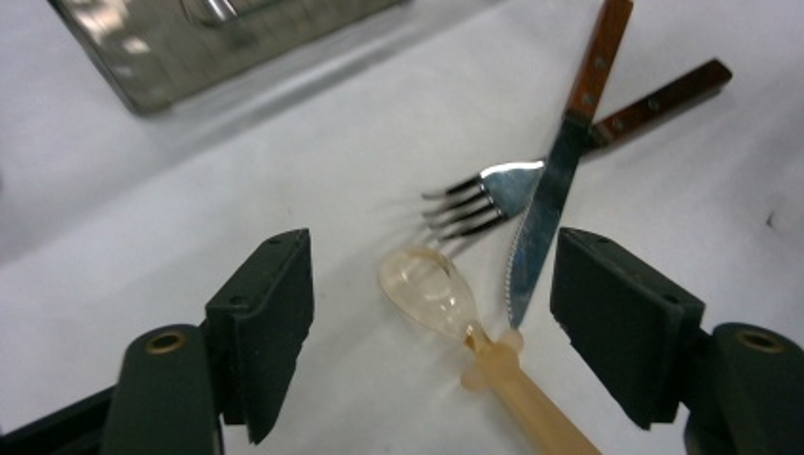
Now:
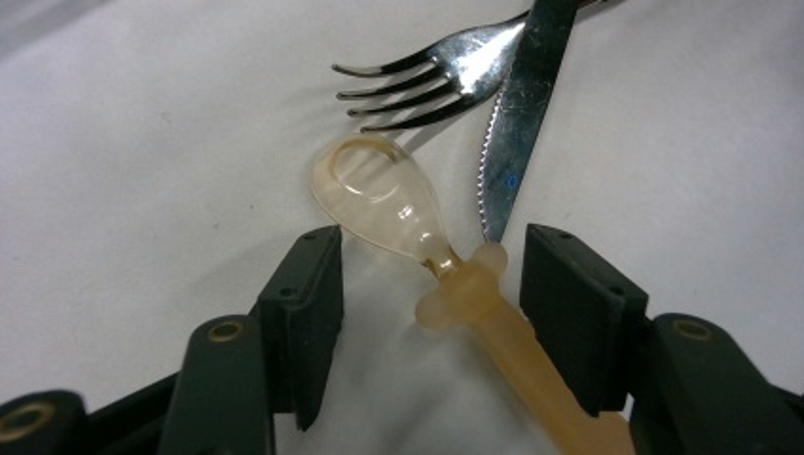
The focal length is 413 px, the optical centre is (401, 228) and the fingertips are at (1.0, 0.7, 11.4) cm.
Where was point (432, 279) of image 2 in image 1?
[469, 353]
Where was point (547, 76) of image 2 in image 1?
[557, 206]
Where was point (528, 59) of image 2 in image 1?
[542, 194]
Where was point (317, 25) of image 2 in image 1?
[398, 153]
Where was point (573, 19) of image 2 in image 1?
[576, 166]
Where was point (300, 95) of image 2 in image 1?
[384, 205]
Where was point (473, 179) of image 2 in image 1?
[500, 278]
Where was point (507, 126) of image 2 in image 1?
[527, 241]
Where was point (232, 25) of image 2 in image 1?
[339, 148]
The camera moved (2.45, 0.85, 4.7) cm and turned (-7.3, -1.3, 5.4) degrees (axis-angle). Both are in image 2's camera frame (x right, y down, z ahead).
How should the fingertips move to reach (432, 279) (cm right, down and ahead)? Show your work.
In image 1: (469, 353)
Lens distortion: small
With the camera's turn undone = (469, 353) rotated by (7.3, 1.3, -5.4) degrees = (485, 291)
Parallax in x = 485 - 432 = 53 px
Pixels from centre = 485 - 401 = 84 px
Depth = (focal length · move right - pixels from centre · move ahead) / parallax = (413 · 2.45 - 84 · 4.7) / 53 = (1011.85 - 394.8) / 53 = 617.05 / 53 = 11.6 cm
Right of the camera = (x - centre x) · depth / focal length = (432 - 401) · 11.6 / 413 = 0.9 cm
Down from the camera = (y - centre y) · depth / focal length = (279 - 228) · 11.6 / 413 = 1.4 cm
Offset = (right, down, depth) - fingertips = (0.9, 1.4, 11.6) - (1.0, 0.7, 11.4) = (-0.1, 0.7, 0.2) cm
Between the fingers? yes
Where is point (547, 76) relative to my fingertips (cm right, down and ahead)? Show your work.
In image 1: (557, 206)
Lens distortion: small
With the camera's turn undone = (557, 206) rotated by (7.3, 1.3, -5.4) degrees = (565, 137)
Parallax in y = 137 - 76 = 61 px
Pixels from centre = 137 - 228 = -91 px
Depth = (focal length · move down - pixels from centre · move ahead) / parallax = (413 · 0.85 - (-91) · 4.7) / 61 = (351.05 - (-427.7)) / 61 = 778.75 / 61 = 12.8 cm
Right of the camera = (x - centre x) · depth / focal length = (547 - 401) · 12.8 / 413 = 4.5 cm
Down from the camera = (y - centre y) · depth / focal length = (76 - 228) · 12.8 / 413 = -4.7 cm
Offset = (right, down, depth) - fingertips = (4.5, -4.7, 12.8) - (1.0, 0.7, 11.4) = (3.5, -5.4, 1.4) cm
Between the fingers? no
